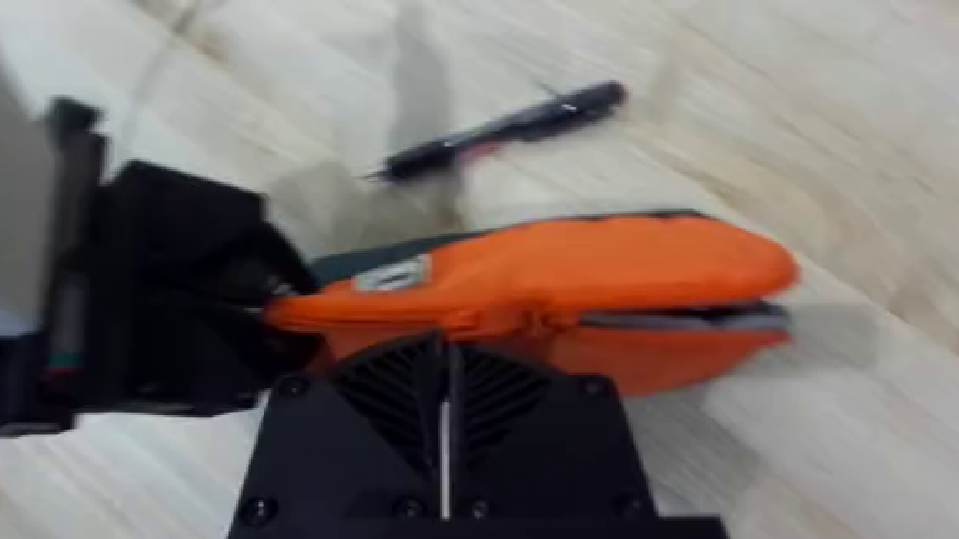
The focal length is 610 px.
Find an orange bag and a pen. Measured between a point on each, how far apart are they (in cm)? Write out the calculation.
Orange bag: pixel (616, 295), depth ≈ 21.7 cm
Pen: pixel (574, 109), depth ≈ 30.7 cm
Difference across the image ≈ 9.3 cm
Depth difference = 30.7 - 21.7 = 9.0 cm
Straight-line distance = √(difference across the image² + depth difference²) = √(9.3² + 9.0²) = 12.9 cm
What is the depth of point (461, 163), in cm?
32.7
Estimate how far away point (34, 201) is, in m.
0.161
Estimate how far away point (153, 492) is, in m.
0.354
